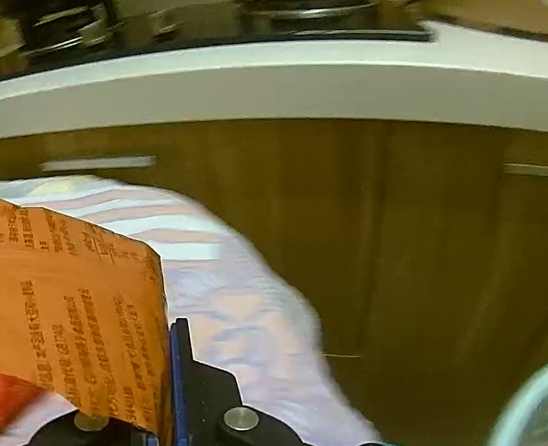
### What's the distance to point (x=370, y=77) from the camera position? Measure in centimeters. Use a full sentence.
From the lens, point (x=370, y=77) is about 34.4 cm away.

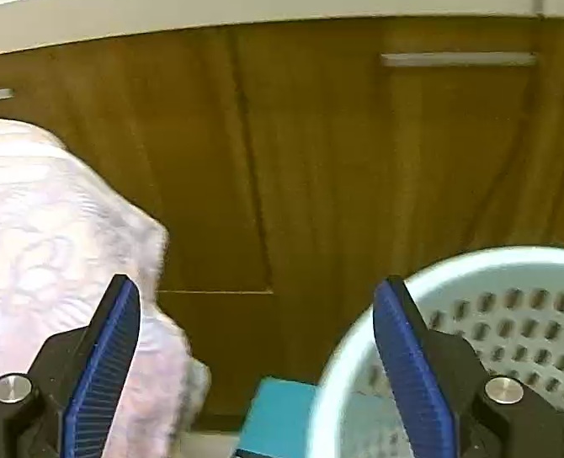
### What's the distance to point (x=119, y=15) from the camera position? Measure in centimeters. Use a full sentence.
From the lens, point (x=119, y=15) is about 39.3 cm away.

